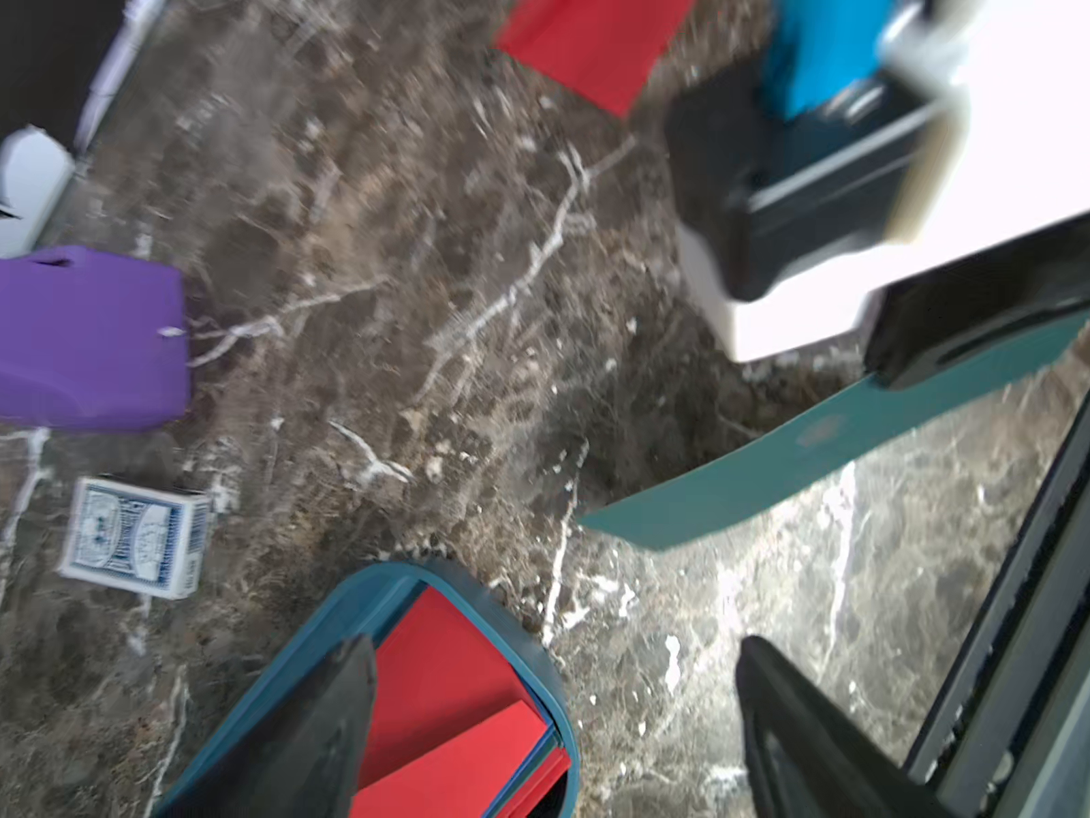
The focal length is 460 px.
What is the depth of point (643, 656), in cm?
29.3
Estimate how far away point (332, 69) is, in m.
0.350
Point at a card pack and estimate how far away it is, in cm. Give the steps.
Location: (133, 539)
Edges: (68, 526), (205, 550)
Span in pixels = √((205 - 68)² + (550 - 526)²) = 139 px
True span ≈ 9.7 cm
Distance from the camera = focal length · true span / span in pixels = 460 · 9.7 / 139 = 32.1 cm
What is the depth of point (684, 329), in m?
0.305
